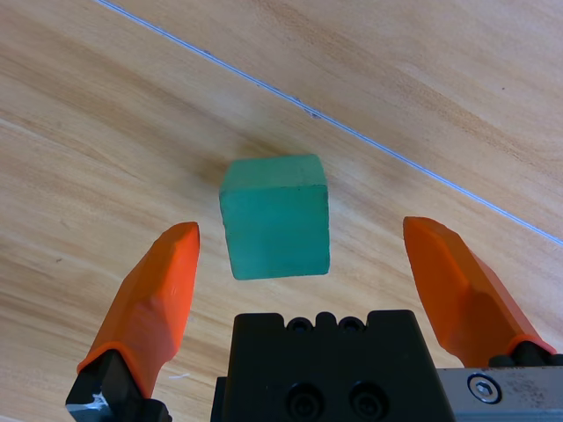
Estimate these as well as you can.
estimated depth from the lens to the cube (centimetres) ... 13
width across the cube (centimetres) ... 4
